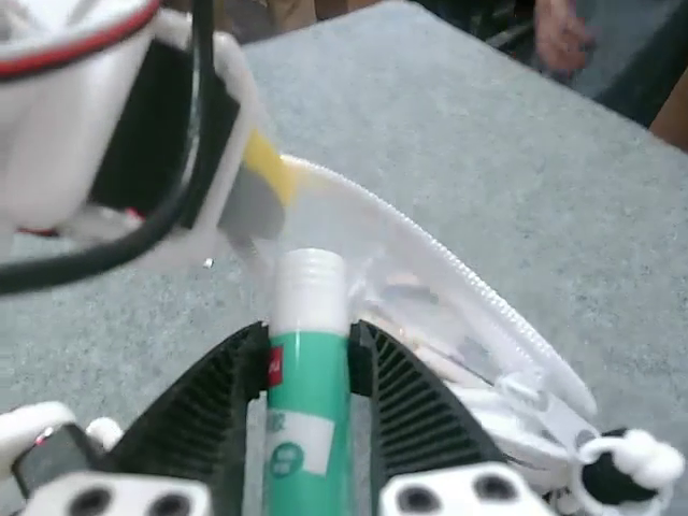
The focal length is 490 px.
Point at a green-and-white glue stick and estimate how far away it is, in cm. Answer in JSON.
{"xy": [309, 395], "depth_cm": 12.2}
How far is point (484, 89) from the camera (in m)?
0.49
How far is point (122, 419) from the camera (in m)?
0.30
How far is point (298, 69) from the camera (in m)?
0.52
